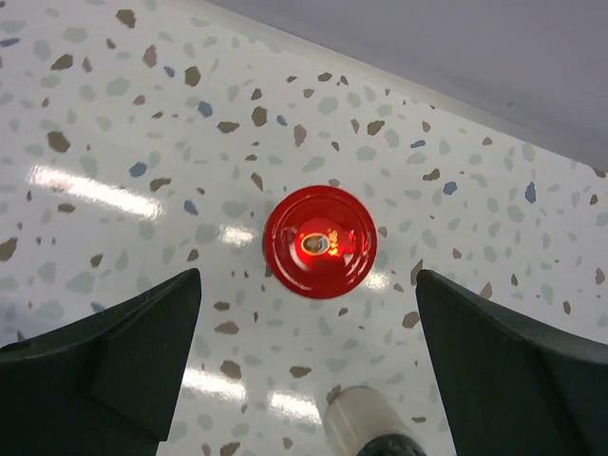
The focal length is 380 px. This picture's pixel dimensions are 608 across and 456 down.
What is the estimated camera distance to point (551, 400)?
0.064 meters

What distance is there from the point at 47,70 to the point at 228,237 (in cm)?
21.5

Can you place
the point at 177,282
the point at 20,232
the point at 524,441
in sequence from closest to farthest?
the point at 524,441, the point at 177,282, the point at 20,232

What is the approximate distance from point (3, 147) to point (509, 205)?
0.473 metres

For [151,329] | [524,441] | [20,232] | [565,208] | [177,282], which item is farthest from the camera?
[565,208]

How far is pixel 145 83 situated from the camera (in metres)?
0.335

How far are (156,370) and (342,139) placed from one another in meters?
0.291

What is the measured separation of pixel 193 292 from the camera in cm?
14.1

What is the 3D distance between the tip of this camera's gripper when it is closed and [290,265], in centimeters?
6.2

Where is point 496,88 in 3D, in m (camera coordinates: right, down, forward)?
(0.174, -0.136, 0.348)

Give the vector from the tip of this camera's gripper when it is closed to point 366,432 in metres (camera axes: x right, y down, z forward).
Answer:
(0.041, 0.127, 0.121)

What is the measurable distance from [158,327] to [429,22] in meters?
0.301

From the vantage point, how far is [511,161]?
381mm

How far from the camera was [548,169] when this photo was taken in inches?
15.23

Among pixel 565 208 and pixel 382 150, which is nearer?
pixel 382 150

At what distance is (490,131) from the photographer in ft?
1.246

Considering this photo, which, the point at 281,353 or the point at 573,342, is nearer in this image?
the point at 573,342

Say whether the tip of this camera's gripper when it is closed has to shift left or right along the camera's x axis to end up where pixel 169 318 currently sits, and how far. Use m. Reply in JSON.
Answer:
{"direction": "left", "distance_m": 0.044}

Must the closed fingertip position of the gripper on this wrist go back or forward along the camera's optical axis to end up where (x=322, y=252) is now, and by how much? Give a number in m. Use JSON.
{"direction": "forward", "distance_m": 0.063}

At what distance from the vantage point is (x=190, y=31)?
13.48 inches

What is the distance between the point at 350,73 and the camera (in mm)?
364

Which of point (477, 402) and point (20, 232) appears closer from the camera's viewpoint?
point (477, 402)

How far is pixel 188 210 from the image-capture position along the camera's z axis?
1.102 feet

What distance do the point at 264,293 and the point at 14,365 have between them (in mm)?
285

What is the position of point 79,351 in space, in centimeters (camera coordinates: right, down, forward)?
(-4.7, 2.4, 7.5)

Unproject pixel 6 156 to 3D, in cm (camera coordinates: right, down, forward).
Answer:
(-26.2, -6.7, 31.7)

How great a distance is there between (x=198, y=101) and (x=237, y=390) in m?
0.266
